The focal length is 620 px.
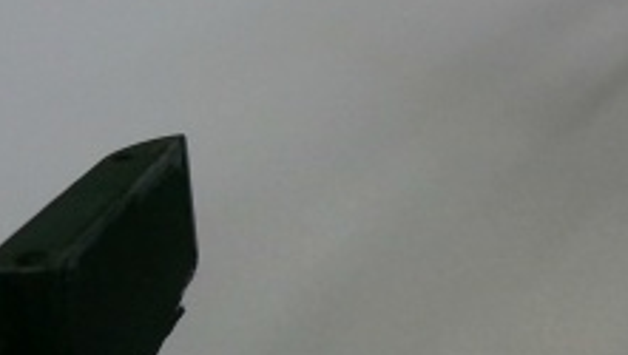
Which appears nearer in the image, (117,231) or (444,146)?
(117,231)

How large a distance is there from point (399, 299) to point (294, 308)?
0.138 feet

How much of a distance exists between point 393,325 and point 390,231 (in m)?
0.044

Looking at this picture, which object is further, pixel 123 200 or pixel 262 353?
pixel 262 353

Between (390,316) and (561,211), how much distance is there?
0.100m

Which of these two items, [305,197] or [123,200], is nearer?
[123,200]

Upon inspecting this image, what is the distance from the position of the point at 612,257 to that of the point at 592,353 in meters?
0.050

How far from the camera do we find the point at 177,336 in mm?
241

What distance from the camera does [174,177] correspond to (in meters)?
0.091

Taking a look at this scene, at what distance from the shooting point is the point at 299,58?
345 millimetres

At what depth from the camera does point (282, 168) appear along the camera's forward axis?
0.964ft

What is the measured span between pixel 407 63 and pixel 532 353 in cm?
17.5

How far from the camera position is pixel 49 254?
0.070 meters

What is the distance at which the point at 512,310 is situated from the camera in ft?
0.821

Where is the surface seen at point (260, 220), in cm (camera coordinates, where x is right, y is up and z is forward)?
(-2.2, -1.8, 27.5)

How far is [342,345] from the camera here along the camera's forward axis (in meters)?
0.240

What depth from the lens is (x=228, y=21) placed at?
363mm

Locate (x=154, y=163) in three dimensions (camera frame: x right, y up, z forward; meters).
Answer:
(-0.022, 0.002, 0.088)

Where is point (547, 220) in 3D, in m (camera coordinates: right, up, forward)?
(0.109, -0.020, 0.279)

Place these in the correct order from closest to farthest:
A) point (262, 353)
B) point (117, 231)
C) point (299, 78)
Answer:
point (117, 231)
point (262, 353)
point (299, 78)

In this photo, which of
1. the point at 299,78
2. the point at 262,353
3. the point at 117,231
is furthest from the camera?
the point at 299,78

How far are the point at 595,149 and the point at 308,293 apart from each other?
0.170 meters

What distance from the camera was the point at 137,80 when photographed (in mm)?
328
